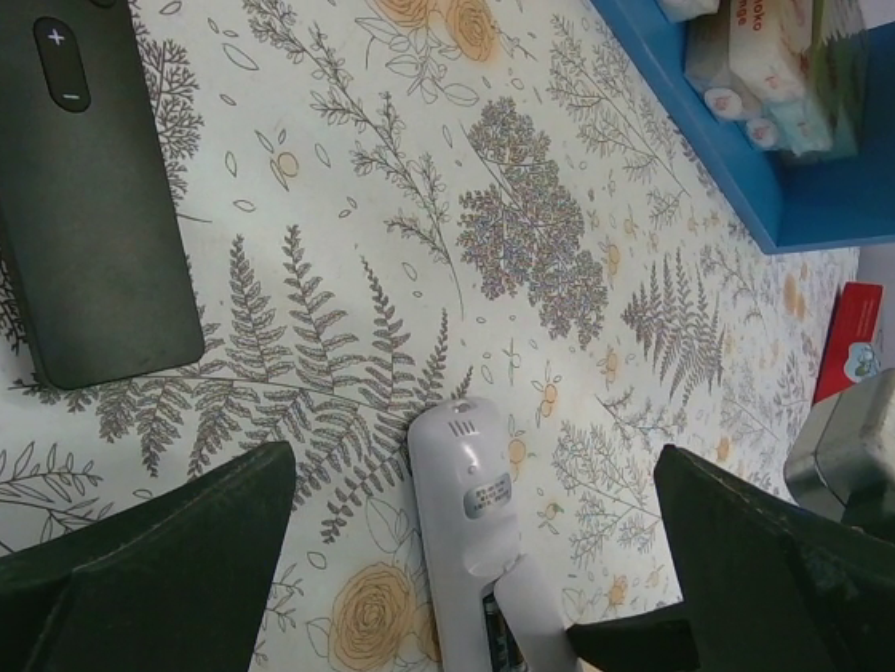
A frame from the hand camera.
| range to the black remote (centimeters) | 14.3 |
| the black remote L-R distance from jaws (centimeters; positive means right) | -9.3 |
